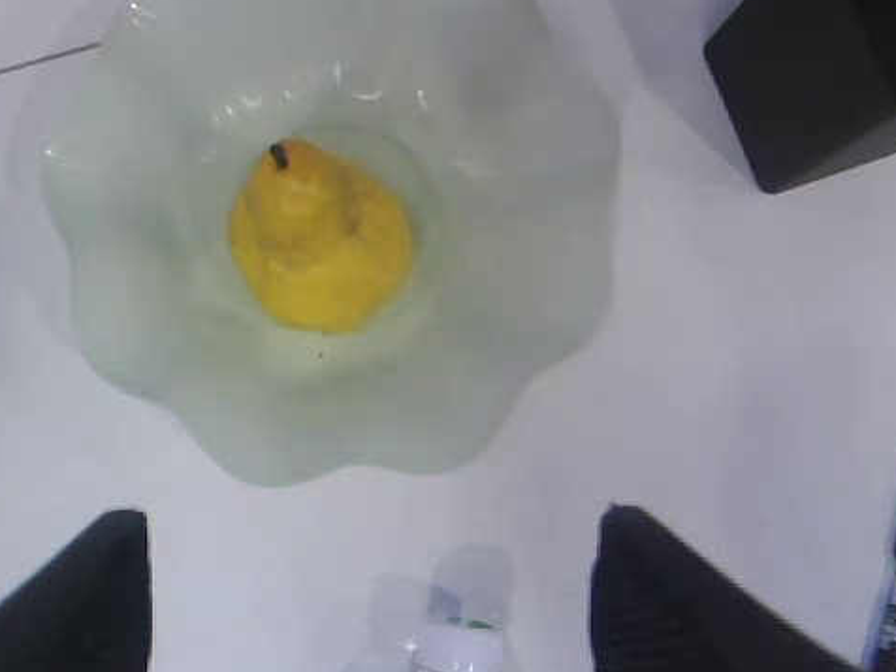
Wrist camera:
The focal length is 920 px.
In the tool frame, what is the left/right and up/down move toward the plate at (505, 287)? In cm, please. Move 5.8 cm right and 4.5 cm down.
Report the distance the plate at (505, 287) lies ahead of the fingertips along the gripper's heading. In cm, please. About 25.6 cm, forward only.
